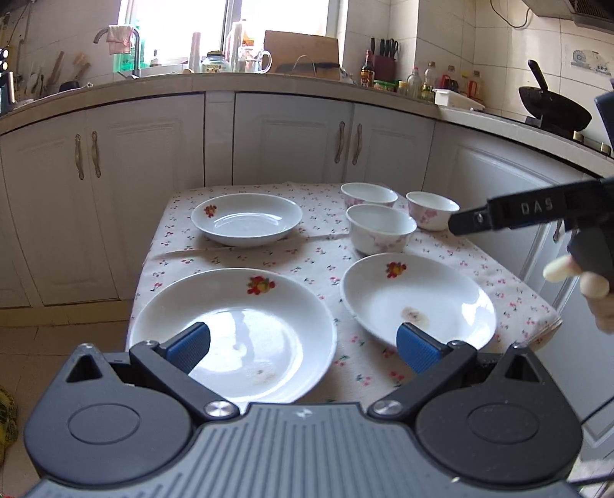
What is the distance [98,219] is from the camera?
750mm

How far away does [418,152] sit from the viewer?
1020mm

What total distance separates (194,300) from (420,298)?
10.44 inches

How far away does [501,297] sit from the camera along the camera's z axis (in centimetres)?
34.7

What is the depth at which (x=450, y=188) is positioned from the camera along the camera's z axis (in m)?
0.970

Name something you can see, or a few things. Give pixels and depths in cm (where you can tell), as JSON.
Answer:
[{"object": "sink tap", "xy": [137, 51], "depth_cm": 78.0}, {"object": "cherry-print tablecloth", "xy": [314, 259], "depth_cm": 40.9}, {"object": "black wok", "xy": [553, 107]}, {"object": "table", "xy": [185, 255], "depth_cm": 39.1}]

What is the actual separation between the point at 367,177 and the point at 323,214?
529 millimetres

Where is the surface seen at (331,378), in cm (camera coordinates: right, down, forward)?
(2.4, 10.7, 23.4)

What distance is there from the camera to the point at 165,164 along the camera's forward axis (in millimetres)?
756

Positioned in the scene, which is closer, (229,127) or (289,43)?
(229,127)

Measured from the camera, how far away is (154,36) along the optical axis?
0.899 m

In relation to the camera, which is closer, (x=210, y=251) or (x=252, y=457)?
(x=252, y=457)

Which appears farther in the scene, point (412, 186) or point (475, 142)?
point (412, 186)

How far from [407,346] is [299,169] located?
2.819 ft

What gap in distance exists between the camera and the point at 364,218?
0.464 m

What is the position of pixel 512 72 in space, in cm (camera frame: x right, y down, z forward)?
(104.6, -92.7, 91.4)

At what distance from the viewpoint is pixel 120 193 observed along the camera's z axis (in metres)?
0.741

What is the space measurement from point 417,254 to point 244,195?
1.088 ft
